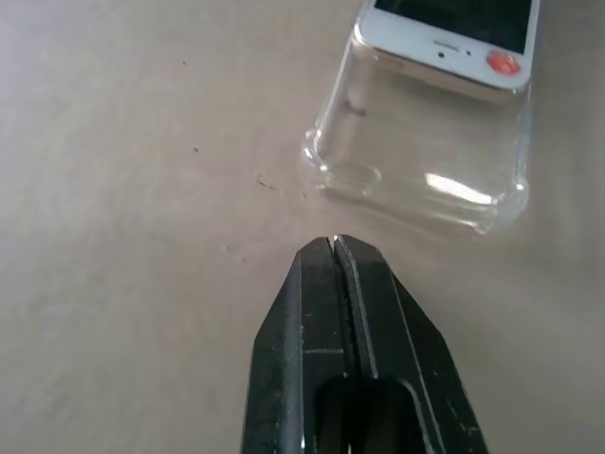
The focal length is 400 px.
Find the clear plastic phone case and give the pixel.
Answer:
[426, 165]

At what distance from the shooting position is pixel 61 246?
105 millimetres

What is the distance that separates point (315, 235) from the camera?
0.117 meters

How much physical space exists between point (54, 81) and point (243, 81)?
5.5 cm

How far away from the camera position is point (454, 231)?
0.121 metres

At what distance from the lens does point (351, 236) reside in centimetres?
11.9

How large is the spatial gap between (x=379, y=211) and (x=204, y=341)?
0.209ft

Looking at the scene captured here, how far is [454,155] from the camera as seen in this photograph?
0.116 m

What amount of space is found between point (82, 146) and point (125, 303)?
0.055 metres

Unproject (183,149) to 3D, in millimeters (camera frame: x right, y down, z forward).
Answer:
(-32, -21, 108)

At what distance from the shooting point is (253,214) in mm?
118

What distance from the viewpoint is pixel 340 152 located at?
112 millimetres

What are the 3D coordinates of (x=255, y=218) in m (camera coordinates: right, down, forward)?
(-0.014, -0.002, 0.117)

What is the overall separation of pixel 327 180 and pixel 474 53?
2.30 inches

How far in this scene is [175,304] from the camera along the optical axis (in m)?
0.101

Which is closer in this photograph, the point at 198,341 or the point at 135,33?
the point at 198,341

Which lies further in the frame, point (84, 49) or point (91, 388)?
point (84, 49)
